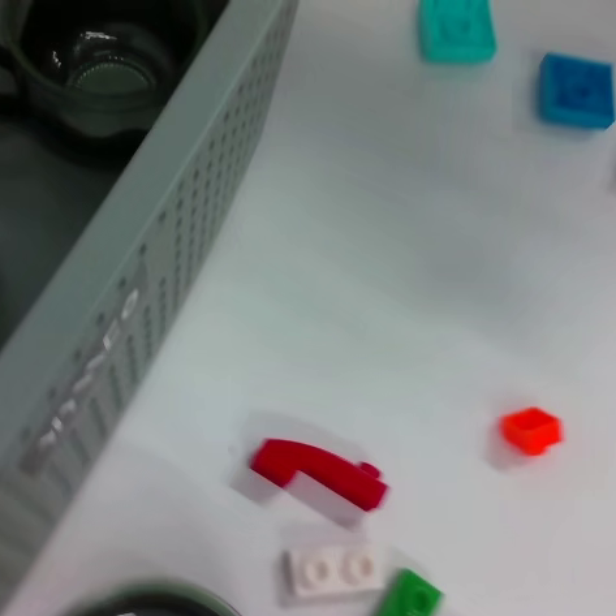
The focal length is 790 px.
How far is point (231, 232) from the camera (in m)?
0.33
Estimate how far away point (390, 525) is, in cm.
29.7
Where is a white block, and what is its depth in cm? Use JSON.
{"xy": [331, 569], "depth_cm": 27.8}
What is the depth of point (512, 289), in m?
0.34
